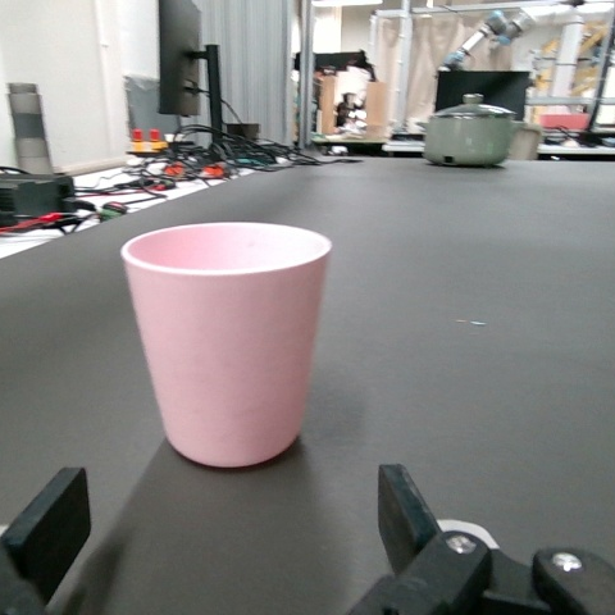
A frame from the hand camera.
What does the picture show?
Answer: A pink cup stands on a dark gray table in front of a black gripper, with a cluttered workspace behind it.
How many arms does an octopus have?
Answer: An octopus has eight arms.
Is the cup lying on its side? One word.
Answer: No
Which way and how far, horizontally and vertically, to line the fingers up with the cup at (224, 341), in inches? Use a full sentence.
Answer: Depth aside, aligning with the cup at (224, 341) needs a move of 0.1in to the left and 2.1in up.
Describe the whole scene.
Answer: A pink cup sits on a dark gray tabletop, with black gripper fingers at the bottom of the view. Farther back on the table is a green pot with a lid, and to the left are a monitor and a tangle of cables. A robot arm and metal frames are visible in the background.
